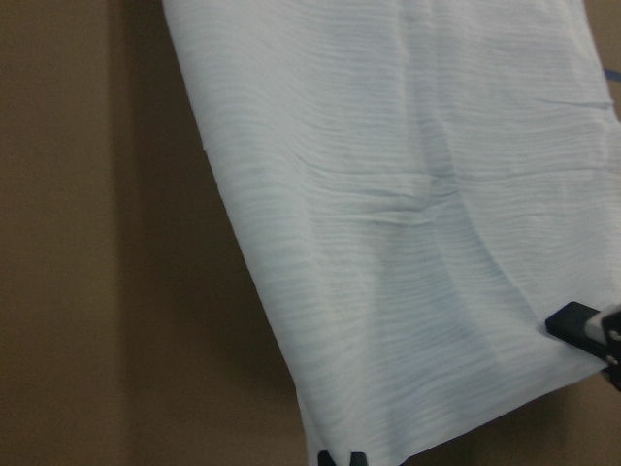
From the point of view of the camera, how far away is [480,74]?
315 millimetres

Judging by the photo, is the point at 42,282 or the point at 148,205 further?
the point at 148,205

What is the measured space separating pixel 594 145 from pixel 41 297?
0.373 metres

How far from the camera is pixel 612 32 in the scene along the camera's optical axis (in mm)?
392

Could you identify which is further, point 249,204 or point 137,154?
point 137,154

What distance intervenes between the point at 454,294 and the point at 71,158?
8.50 inches

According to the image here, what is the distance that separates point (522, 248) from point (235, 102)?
0.199 metres

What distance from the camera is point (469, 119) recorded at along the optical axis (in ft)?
0.978

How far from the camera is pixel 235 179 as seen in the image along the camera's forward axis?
181 mm

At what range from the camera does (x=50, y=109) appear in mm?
228

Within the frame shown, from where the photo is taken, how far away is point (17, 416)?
0.196m

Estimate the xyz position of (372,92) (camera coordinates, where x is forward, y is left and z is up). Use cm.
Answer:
(27.5, -3.7, 8.7)

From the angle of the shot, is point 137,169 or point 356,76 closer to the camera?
point 137,169

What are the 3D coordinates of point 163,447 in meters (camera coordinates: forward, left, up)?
(0.212, 0.069, -0.099)

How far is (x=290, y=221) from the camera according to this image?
0.176 meters

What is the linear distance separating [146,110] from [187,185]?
0.154 feet

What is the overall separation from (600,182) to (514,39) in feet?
0.405

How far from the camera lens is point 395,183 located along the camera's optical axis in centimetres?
26.3

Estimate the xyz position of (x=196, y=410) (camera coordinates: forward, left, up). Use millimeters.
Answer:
(220, 56, -85)

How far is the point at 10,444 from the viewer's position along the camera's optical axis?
0.634 feet

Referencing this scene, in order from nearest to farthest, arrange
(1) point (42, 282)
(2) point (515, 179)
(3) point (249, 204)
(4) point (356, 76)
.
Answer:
(3) point (249, 204)
(1) point (42, 282)
(4) point (356, 76)
(2) point (515, 179)

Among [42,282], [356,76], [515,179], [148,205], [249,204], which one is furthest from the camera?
[515,179]
